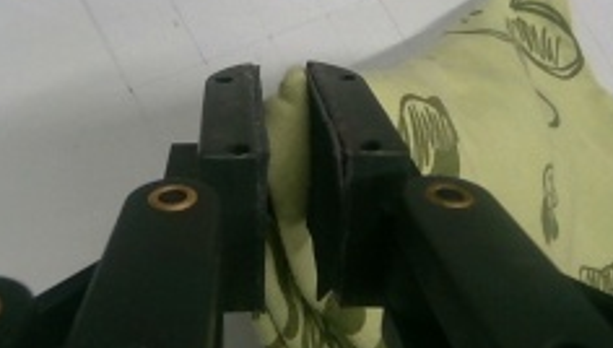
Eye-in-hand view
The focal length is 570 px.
Prompt: Estimate the distance between the camera and pixel (x=61, y=61).
A: 36.6cm B: 17.6cm
Response: B

Prompt: depth of pixel (x=512, y=242)
A: 4.1cm B: 7.4cm C: 2.3cm
Response: B

Prompt: How far away from the viewer does pixel (x=71, y=61) sit?
A: 17.7cm B: 10.7cm
Response: A

Prompt: Quick one: pixel (x=253, y=206) or pixel (x=175, y=71), which is farther out from the camera?
A: pixel (x=175, y=71) B: pixel (x=253, y=206)
Response: A

Prompt: Find the distance between pixel (x=276, y=74) and the camera.
A: 4.7cm B: 12.9cm C: 7.8cm D: 21.3cm
Response: D

Prompt: How far does pixel (x=253, y=206) sit from pixel (x=61, y=61)?
A: 117.9cm B: 12.2cm C: 55.3cm D: 25.9cm
Response: B

Prompt: How distant is pixel (x=276, y=74) from pixel (x=209, y=3)?
A: 3.7cm B: 7.2cm
Response: A

